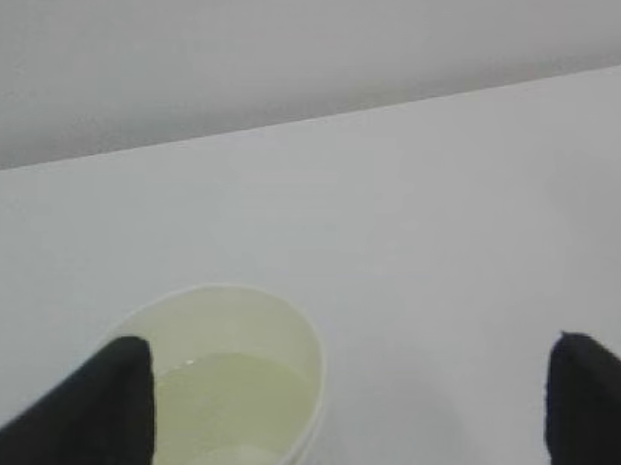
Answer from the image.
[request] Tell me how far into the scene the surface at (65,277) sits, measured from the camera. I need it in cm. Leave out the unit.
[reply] 35.9
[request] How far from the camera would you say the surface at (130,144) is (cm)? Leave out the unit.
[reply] 49.7
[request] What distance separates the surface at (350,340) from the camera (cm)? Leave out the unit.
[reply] 31.1
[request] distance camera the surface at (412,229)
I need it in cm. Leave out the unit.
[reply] 37.0
